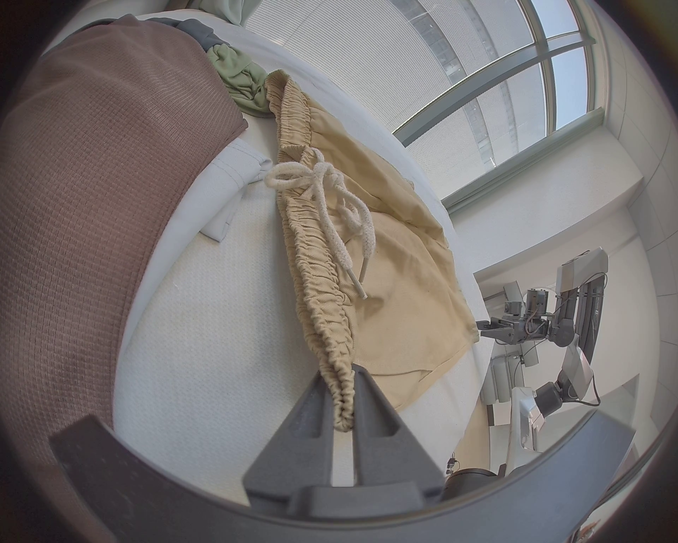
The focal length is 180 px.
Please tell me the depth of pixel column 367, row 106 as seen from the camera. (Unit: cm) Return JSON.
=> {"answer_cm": 95.5}
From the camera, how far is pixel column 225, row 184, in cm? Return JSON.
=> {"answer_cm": 9.1}
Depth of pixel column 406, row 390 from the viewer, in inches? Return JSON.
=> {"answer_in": 5.5}
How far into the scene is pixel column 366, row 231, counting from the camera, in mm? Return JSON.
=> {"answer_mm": 118}
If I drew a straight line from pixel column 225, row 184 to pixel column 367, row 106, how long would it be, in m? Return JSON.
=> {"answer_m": 1.390}
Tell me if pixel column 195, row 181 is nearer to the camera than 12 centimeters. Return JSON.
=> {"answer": true}
